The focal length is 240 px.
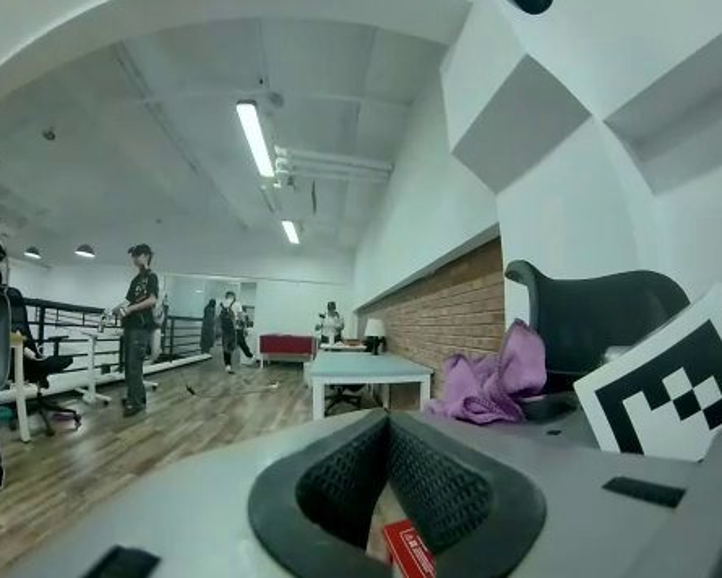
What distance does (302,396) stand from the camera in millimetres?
3282

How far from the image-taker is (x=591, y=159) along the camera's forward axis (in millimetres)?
371

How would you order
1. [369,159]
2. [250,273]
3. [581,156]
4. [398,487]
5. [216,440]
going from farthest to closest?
[250,273]
[369,159]
[216,440]
[581,156]
[398,487]

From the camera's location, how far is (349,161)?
8.588 ft

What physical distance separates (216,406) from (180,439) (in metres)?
0.950

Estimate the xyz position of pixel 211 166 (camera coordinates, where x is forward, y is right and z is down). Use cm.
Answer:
(325.2, -227.8, -184.4)

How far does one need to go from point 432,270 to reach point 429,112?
1.204 m

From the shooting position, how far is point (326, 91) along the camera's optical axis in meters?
2.028

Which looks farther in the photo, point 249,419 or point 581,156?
point 249,419

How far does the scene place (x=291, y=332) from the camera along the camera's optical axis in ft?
16.308

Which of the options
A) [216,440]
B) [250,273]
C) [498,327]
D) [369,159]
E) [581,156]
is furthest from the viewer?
[250,273]

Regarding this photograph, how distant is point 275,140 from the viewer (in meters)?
2.705

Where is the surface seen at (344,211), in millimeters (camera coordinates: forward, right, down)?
(4090, -287, -1314)

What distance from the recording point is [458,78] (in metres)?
0.675

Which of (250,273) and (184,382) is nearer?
(184,382)

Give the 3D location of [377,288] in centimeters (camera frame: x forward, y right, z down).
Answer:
(299.8, 19.8, -1.0)

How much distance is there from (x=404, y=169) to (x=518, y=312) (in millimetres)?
1920

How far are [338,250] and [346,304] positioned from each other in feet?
3.762

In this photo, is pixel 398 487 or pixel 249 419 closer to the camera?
pixel 398 487

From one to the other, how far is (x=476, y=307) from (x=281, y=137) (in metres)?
2.945

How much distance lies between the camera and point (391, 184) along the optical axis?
2617 millimetres

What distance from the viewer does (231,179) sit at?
11.760ft

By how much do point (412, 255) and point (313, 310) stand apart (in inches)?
140.62
